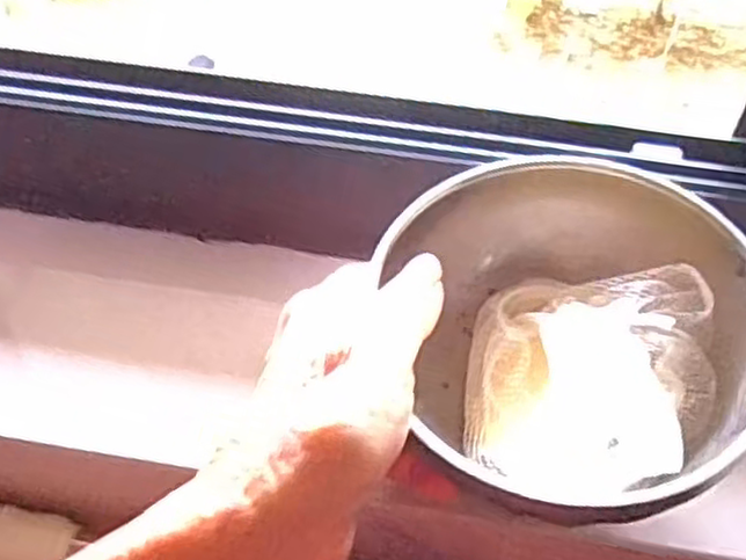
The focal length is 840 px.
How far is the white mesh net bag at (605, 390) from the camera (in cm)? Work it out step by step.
Edges: (465, 376), (716, 376)
True size ≈ 8.5 cm
Apparent size = 716 − 465 = 251 px
Distance from the camera = focal length × true size / apparent size = 840 × 8.5 / 251 = 28.4 cm
